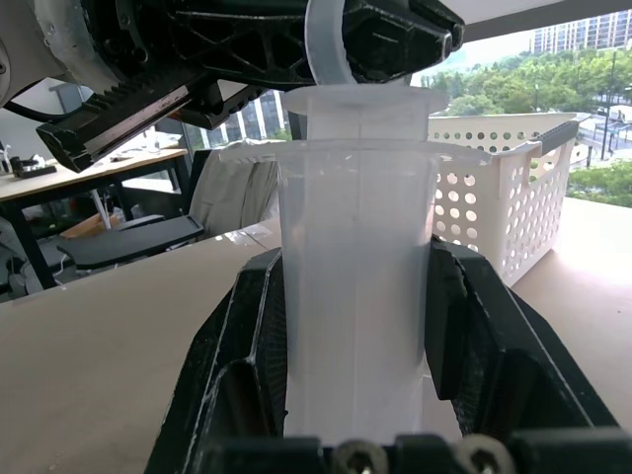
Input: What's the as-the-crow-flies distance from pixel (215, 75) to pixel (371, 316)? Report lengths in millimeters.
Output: roughly 80 millimeters
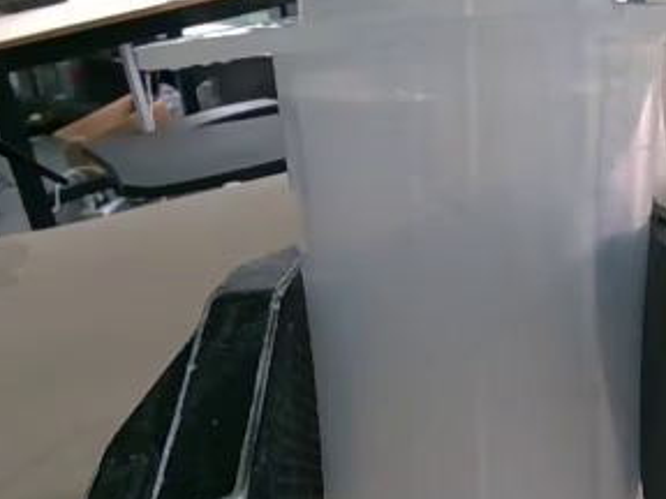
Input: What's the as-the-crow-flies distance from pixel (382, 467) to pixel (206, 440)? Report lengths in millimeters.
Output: roughly 26 millimeters
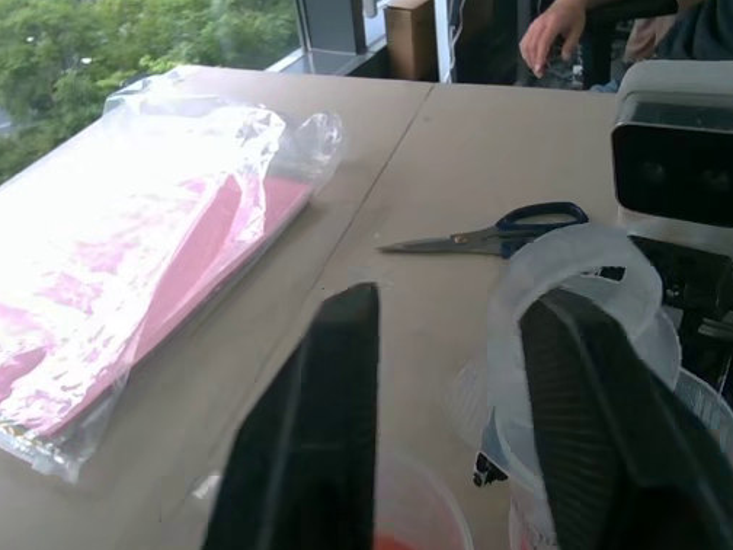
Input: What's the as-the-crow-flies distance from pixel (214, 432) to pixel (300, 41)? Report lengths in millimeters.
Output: roughly 986 millimeters
